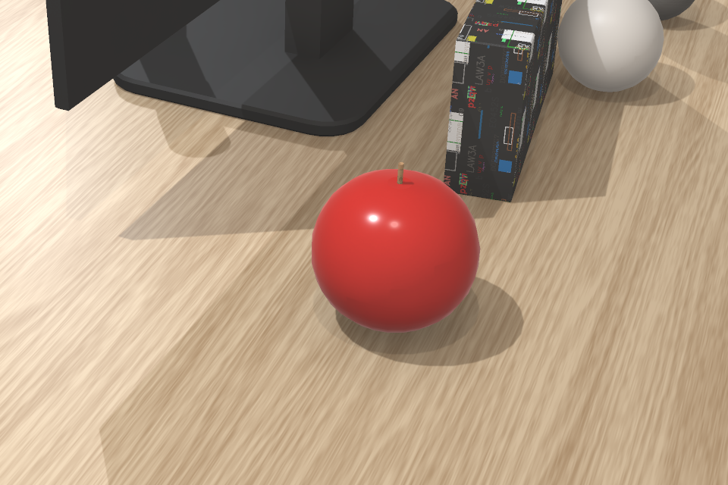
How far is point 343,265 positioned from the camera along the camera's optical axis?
0.61m

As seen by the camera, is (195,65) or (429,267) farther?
(195,65)

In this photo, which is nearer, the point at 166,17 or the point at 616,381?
the point at 616,381

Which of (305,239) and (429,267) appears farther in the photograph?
(305,239)

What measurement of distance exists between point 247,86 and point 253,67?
0.091ft

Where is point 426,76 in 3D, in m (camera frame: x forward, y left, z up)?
(0.889, -0.041, 0.108)

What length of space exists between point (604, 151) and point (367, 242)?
256 millimetres

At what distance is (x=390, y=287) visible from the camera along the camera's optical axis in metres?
0.61

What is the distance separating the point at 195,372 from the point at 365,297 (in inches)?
3.33

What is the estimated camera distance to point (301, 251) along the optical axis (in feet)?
2.31

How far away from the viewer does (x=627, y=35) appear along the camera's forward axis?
83.8 cm

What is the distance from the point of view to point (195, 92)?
0.83m

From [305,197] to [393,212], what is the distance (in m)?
0.15

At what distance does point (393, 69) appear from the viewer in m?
0.87

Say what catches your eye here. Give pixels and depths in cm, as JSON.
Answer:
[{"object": "box", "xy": [498, 93], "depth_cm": 72.4}]

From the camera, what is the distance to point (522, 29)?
2.391 ft

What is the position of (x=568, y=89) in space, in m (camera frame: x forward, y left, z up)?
(0.882, -0.132, 0.099)

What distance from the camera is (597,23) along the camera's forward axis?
2.756 ft
